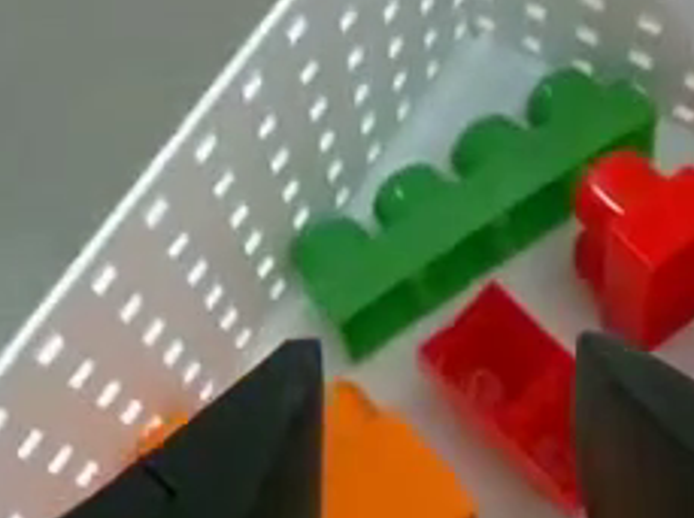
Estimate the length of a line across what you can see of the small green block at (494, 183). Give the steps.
Actual size ~ 12.6 cm
Edges: (316, 305), (634, 89)
Size in pixels = sqrt((634 - 316)**2 + (305 - 89)**2) = 384 px
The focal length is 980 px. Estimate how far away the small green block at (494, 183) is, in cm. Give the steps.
Distance from the camera = focal length * actual size / size in pixels = 980 * 12.6 / 384 = 32.2 cm
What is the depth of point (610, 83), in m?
0.350
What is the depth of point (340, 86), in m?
0.296
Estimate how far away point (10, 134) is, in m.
1.414
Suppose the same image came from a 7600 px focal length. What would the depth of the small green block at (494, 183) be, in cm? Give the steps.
Distance from the camera = focal length * actual size / size in pixels = 7600 * 12.6 / 384 = 249.4 cm
